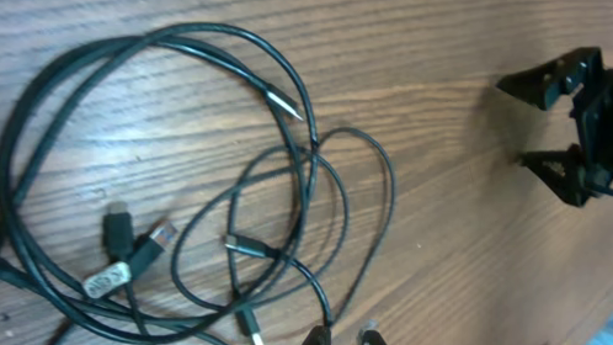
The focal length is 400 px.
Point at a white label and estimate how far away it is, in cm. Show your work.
Pixel: (112, 277)
Opposite edges: (86, 291), (128, 268)
Size in the image = √((128 − 86)² + (291 − 268)²) = 48 px
Physical size ≈ 2.4 cm
Depth = focal length × physical size ÷ size in the image = 400 × 2.4 ÷ 48 = 20.0 cm
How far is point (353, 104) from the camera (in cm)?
30.5
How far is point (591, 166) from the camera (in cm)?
35.0
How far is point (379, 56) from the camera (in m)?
0.32
